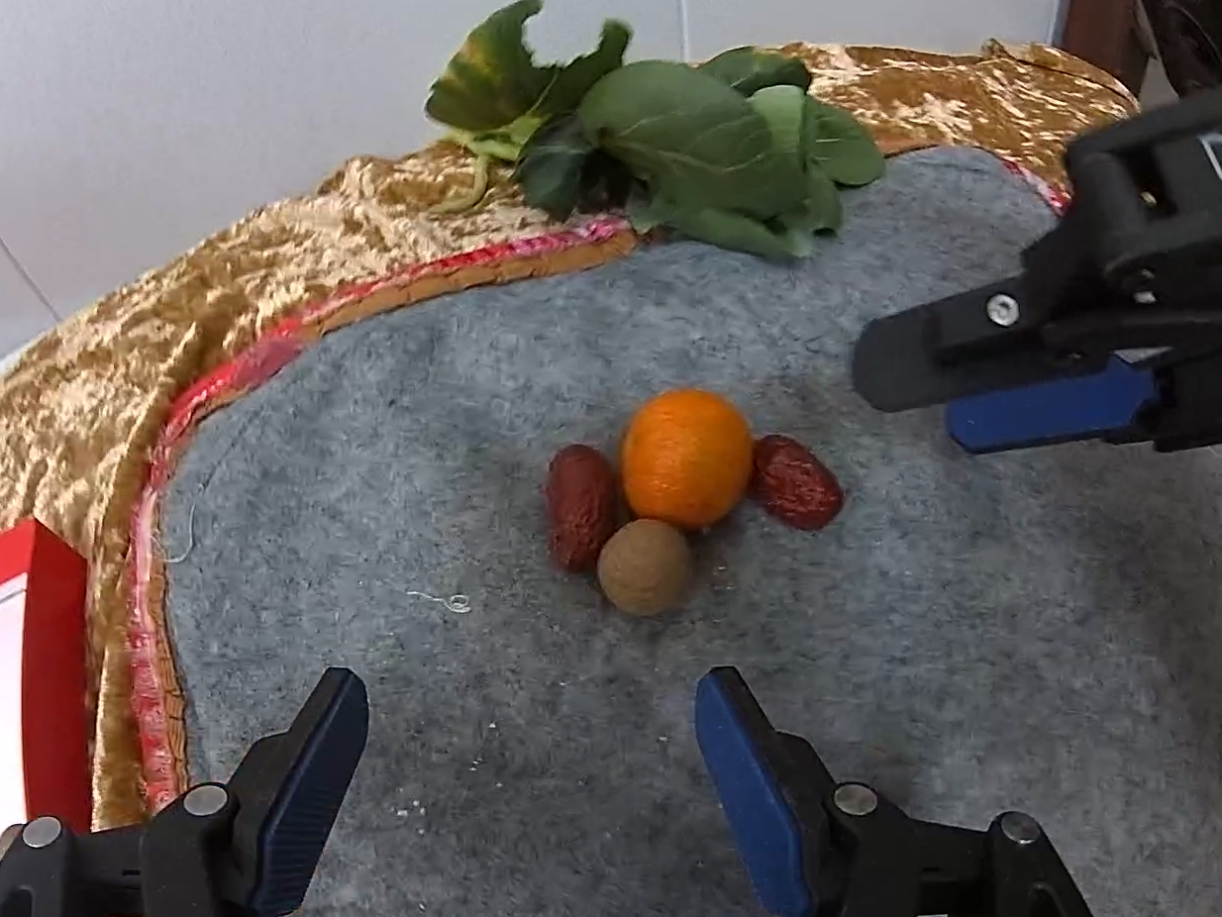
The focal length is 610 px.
When adding a border on one side to centre the gold cloth near (96, 365), which side is left without a border, left or right? Right.
Suppose the gold cloth near (96, 365) moved straight down the image without any sideways drift. Would it end up in the right half of the frame? No.
